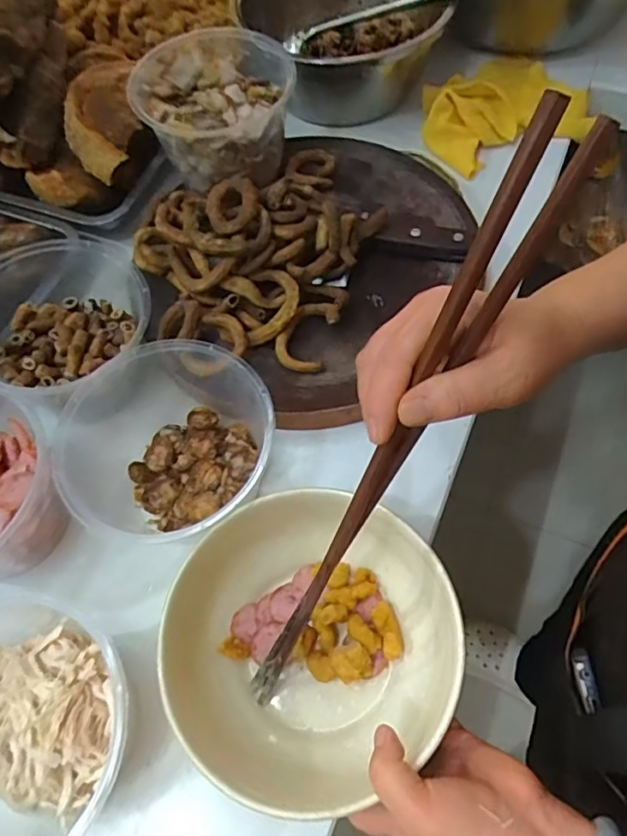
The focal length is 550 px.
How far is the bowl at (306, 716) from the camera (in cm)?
39.8
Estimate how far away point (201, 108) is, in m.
0.545
